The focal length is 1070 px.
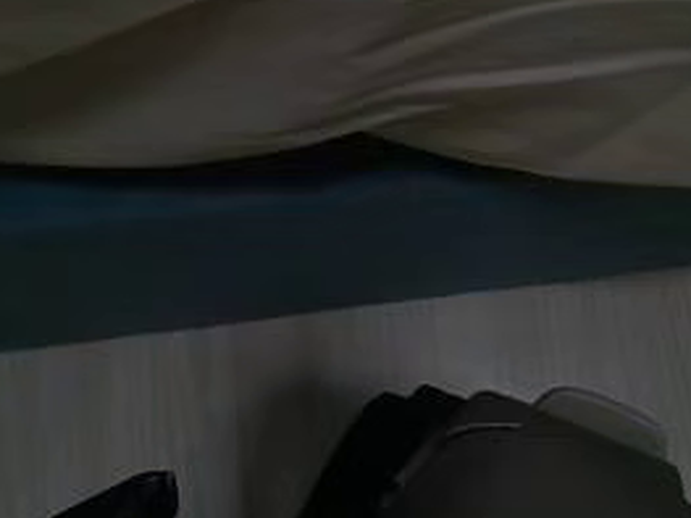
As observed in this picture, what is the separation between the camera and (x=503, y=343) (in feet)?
1.75

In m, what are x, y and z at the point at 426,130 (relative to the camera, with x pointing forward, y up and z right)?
(0.276, 0.033, 0.021)

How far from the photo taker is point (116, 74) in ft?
0.76

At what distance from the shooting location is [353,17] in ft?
0.71

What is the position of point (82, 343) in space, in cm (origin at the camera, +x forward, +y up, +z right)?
(53.2, -4.2, -13.0)

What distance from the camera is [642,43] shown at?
0.767 ft

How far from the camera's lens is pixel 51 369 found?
53.0 cm

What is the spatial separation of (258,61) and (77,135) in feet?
0.19

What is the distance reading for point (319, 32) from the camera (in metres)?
0.22

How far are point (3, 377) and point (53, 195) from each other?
0.796 feet

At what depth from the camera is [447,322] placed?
53.5cm

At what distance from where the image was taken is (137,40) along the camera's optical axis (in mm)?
220

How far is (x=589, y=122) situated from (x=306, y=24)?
0.09m

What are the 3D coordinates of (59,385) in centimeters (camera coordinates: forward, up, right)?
(52.8, -6.3, -14.2)

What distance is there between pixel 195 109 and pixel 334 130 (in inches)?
1.46

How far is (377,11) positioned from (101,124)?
7.9 cm

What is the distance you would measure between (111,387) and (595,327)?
246 mm

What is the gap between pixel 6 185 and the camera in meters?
0.31
